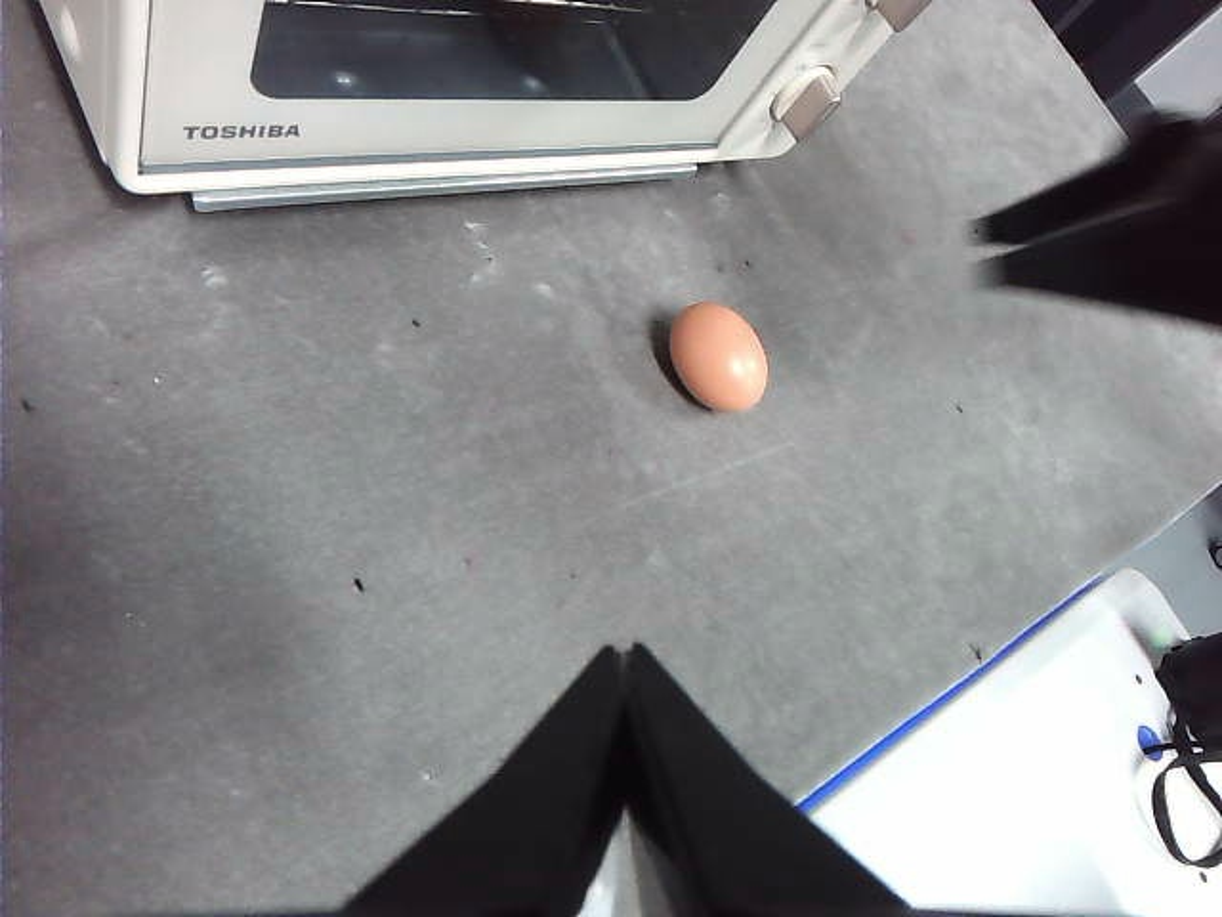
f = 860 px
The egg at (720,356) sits 43cm from the camera.
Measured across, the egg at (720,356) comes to 5cm.
